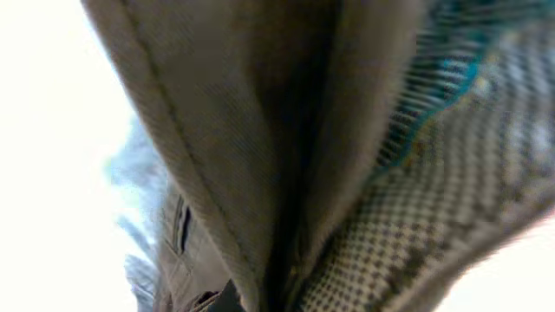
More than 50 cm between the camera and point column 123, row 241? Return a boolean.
false

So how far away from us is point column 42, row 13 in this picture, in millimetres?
179 mm

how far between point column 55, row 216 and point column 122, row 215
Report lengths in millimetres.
69 mm

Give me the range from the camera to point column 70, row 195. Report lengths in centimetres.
24.6 cm

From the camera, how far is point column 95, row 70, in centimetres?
19.0 cm

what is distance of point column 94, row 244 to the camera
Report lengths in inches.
11.0 in

